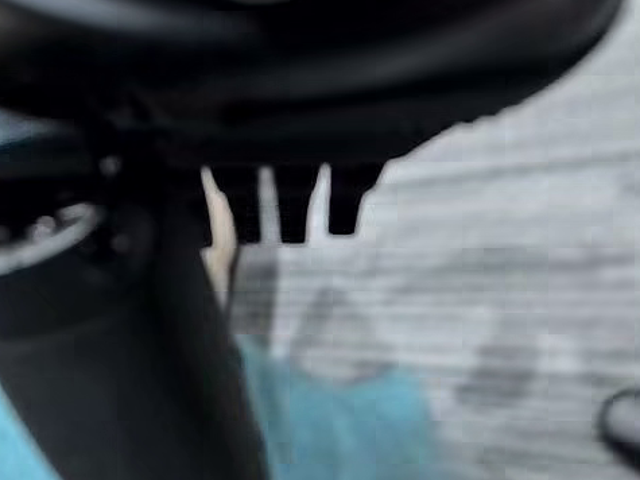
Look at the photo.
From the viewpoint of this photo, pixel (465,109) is 6.5 centimeters away.
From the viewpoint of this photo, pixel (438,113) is 6.5 centimeters away.
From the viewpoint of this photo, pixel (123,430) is 8.2 centimeters away.
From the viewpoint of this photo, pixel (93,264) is 6.4 centimeters away.
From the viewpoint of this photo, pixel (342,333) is 45.7 centimeters away.
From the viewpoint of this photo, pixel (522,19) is 5.2 centimeters away.
